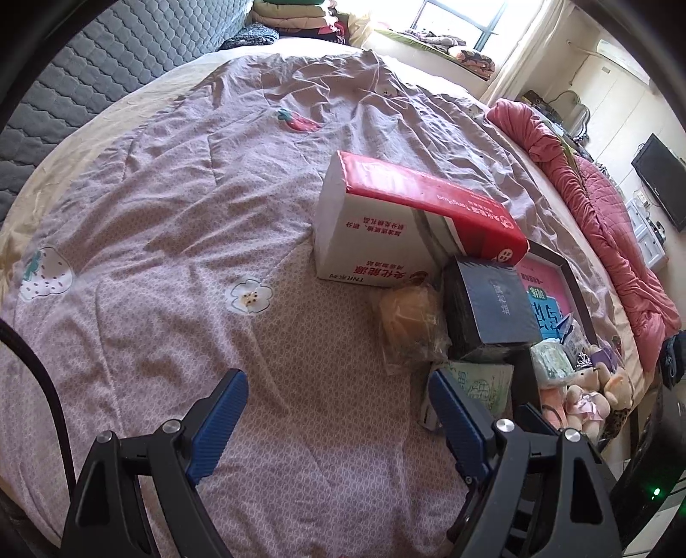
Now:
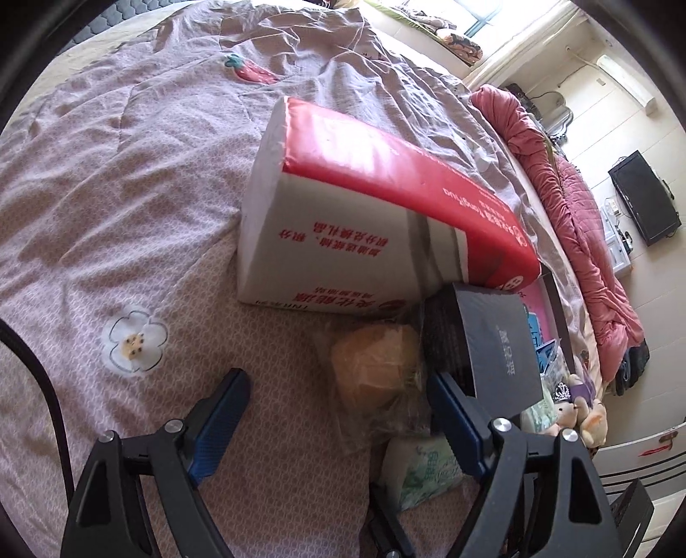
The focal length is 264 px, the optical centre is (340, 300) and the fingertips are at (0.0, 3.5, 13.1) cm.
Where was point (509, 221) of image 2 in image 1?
[497, 212]
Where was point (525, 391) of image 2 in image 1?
[521, 328]
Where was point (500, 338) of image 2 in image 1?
[494, 289]
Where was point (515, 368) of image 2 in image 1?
[509, 310]
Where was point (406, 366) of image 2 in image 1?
[428, 308]
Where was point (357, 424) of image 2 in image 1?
[397, 352]
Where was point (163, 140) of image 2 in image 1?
[251, 177]
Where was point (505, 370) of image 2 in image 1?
[501, 310]
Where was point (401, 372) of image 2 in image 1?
[424, 311]
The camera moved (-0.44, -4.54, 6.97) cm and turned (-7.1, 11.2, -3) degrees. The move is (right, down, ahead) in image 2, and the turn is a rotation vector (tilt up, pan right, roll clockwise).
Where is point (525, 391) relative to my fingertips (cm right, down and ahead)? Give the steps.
Match in image 1: (521, 328)
Lens distortion: too large to triangulate
Depth: about 11.5 cm
Right of the camera: about 10.4 cm
Down from the camera: about 5.2 cm
From the fingertips = (right, down, depth) - fingertips = (10.4, 5.2, 11.5) - (0.0, 3.5, 13.1) = (10.4, 1.7, -1.6) cm
Between the fingers? no
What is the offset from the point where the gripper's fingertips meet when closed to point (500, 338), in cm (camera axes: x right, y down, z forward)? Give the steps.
Match in image 1: (494, 289)
Lens distortion: too large to triangulate
Depth: about 12.1 cm
Right of the camera: about 8.5 cm
Down from the camera: about 2.0 cm
From the fingertips = (right, down, depth) - fingertips = (8.5, 2.0, 12.1) - (0.0, 3.5, 13.1) = (8.5, -1.5, -1.0) cm
Between the fingers? no
